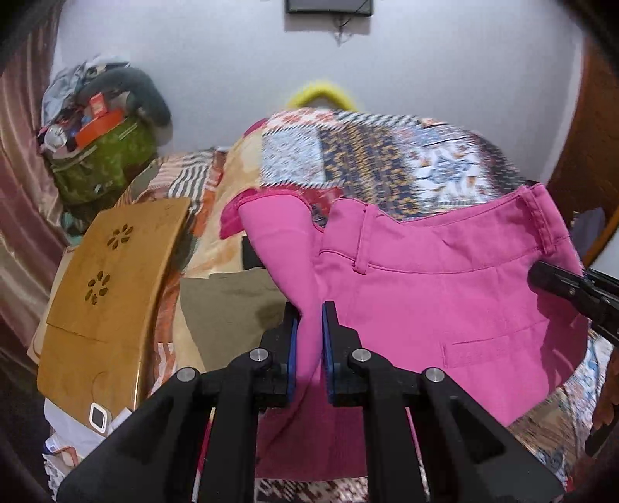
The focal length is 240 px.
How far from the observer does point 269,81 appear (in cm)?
99.8

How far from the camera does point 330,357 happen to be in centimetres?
7.9

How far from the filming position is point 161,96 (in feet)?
2.986

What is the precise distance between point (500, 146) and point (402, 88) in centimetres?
94.6

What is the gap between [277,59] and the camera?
90.7 cm

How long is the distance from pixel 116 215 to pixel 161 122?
3.062ft

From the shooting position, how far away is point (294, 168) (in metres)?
0.438

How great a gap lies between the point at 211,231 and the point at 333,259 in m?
0.349

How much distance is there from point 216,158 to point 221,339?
601 millimetres

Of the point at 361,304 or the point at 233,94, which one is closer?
the point at 361,304

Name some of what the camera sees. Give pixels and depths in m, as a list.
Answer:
- wooden lap tray (111, 278): 0.339 m
- olive garment (228, 302): 0.267 m

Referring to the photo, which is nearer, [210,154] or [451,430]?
[451,430]

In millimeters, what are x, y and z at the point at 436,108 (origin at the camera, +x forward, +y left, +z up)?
(1103, -760, 846)

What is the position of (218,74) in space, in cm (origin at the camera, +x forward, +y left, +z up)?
(92.5, 48.4, 91.7)

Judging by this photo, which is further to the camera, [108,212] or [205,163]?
[205,163]

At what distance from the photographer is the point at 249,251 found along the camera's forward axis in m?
0.335

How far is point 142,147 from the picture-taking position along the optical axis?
1007 millimetres

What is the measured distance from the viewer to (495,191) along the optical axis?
1.317 ft
